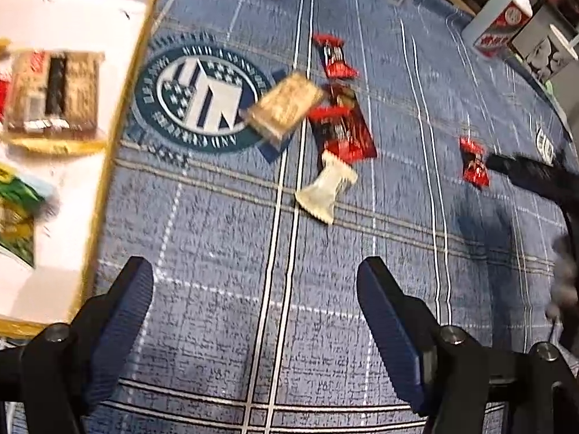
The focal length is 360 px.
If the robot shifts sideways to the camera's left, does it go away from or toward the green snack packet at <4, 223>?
Toward
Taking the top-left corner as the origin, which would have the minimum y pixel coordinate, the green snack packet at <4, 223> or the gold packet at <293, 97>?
The gold packet
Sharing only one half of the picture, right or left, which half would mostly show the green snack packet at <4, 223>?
Left
